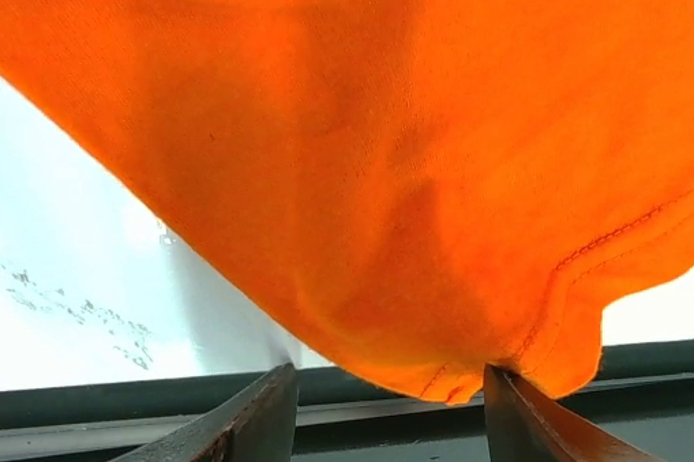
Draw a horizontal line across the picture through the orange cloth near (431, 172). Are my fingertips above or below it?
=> The fingertips appear below the orange cloth near (431, 172) in the picture.
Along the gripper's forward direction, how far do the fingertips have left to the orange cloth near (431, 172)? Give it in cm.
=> The orange cloth near (431, 172) is 2.1 cm ahead.
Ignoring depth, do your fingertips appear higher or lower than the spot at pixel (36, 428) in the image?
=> The fingertips are higher in the image.
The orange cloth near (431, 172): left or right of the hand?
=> Right for the orange cloth near (431, 172).
